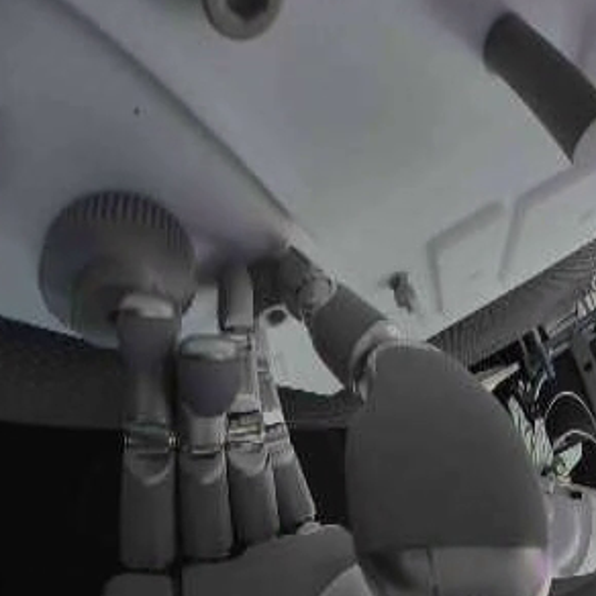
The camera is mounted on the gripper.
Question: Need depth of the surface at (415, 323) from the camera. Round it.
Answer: approx. 9 inches

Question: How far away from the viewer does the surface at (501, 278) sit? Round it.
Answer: approx. 9 inches

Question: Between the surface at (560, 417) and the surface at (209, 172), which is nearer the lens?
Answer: the surface at (209, 172)

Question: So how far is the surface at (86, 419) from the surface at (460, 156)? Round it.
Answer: approx. 11 inches

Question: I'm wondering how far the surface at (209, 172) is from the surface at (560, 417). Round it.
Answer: approx. 57 inches

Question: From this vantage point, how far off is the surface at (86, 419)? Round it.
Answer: approx. 7 inches

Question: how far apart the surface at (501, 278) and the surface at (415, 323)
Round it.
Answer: approx. 4 inches

